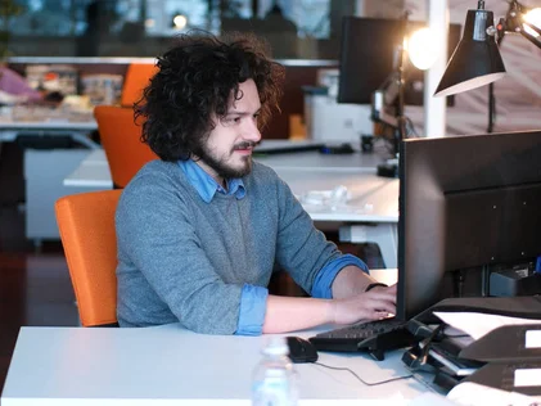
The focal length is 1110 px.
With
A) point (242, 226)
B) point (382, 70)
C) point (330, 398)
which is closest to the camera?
point (330, 398)

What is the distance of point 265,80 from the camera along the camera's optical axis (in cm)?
243

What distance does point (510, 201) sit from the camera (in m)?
2.03

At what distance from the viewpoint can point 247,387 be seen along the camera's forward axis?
71.0 inches

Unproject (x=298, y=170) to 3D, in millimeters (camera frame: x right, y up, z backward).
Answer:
(108, 125, -4261)

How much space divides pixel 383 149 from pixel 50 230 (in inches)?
88.5

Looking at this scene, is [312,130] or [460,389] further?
[312,130]

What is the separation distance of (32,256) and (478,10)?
168 inches

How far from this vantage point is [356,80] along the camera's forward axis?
454 centimetres

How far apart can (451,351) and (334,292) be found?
2.19 feet

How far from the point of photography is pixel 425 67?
3.40 metres

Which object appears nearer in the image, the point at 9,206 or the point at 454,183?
the point at 454,183

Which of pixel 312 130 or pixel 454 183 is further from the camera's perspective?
pixel 312 130

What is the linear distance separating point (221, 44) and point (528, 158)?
71 cm

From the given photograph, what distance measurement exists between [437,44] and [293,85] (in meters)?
4.94

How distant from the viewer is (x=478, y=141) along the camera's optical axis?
1953 millimetres

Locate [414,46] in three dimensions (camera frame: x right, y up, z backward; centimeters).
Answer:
(44, 48, -344)

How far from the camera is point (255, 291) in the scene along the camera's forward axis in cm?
214

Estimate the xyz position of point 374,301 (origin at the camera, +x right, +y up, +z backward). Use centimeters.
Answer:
(20, -19, -218)

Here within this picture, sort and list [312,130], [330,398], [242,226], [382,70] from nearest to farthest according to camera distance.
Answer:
[330,398] < [242,226] < [382,70] < [312,130]

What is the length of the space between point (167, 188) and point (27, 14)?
6.47 metres

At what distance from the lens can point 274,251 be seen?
8.19ft

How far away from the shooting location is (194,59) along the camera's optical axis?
231 centimetres
